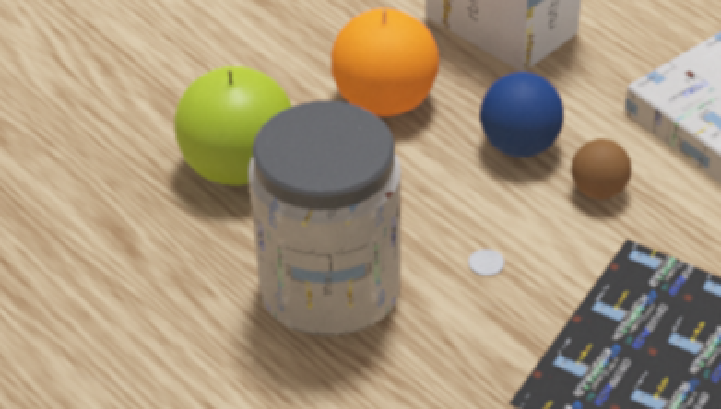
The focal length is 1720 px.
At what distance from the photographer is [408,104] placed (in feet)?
3.809

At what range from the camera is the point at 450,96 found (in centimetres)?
120.2

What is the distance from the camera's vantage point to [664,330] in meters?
1.024

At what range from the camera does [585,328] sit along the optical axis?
1.026 m

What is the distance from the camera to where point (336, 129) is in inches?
39.25

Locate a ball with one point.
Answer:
[602, 168]

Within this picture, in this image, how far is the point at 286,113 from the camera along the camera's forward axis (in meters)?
1.008

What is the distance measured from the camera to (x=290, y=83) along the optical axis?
1.214m

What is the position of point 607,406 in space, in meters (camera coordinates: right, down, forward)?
(0.142, 0.116, 0.983)

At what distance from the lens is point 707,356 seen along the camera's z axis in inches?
39.69
